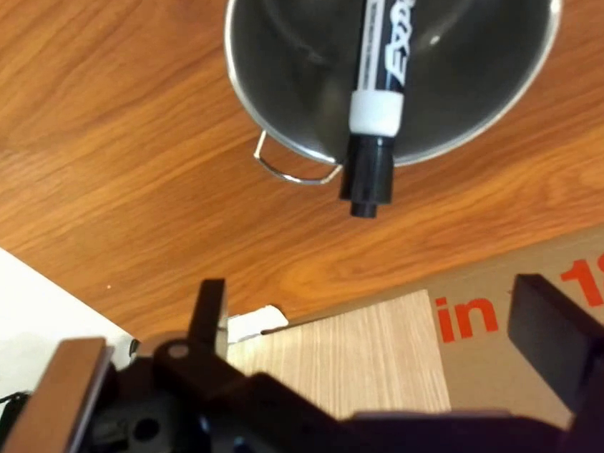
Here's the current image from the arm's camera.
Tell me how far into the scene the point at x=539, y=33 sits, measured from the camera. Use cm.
From the viewpoint of this photo, the point at x=539, y=33 is 16.3 cm away.

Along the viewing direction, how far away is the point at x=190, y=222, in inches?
The estimated depth of the point at x=190, y=222 from the camera is 12.2 in.

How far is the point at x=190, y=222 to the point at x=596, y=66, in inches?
The Euclidean distance from the point at x=190, y=222 to the point at x=596, y=66 measures 8.6 in.

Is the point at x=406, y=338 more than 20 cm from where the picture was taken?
yep

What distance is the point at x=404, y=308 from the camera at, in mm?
The distance from the camera to the point at x=404, y=308 is 343 mm.

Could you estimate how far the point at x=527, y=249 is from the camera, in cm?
From the lens, the point at x=527, y=249 is about 31.4 cm away.

